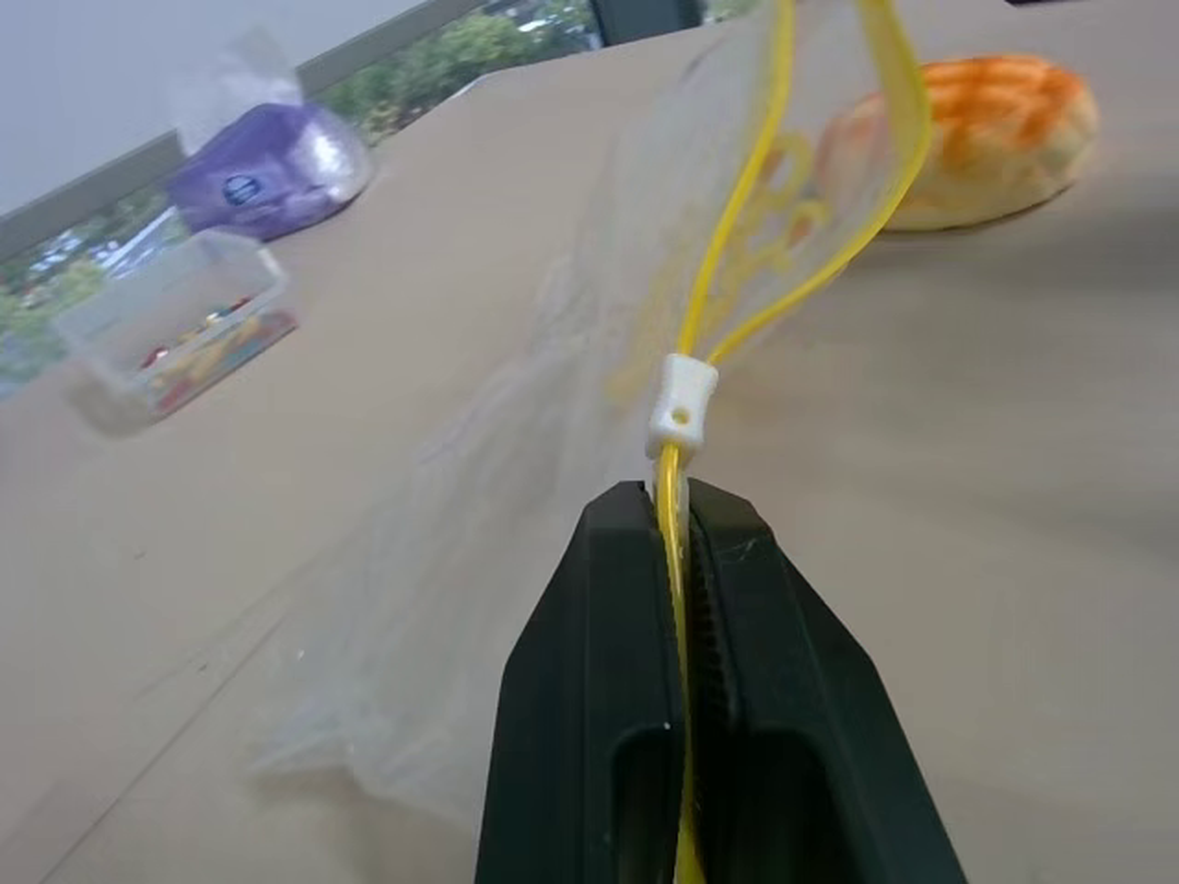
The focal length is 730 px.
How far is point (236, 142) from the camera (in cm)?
49.7
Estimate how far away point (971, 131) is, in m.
0.23
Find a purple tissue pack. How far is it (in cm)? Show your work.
Position in the image: (284, 166)
Endpoints: (196, 231), (343, 123)
Size in the image = √((343 − 196)² + (231 − 123)²) = 182 px
Real size ≈ 13.2 cm
Depth = focal length × real size ÷ size in the image = 730 × 13.2 ÷ 182 = 52.9 cm
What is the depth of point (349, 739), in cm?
16.3
